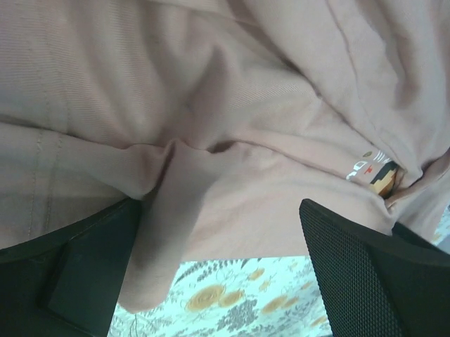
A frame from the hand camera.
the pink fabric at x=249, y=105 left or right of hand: right
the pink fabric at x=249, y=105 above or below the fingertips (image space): above
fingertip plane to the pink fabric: 3.3 centimeters
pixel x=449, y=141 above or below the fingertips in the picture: above
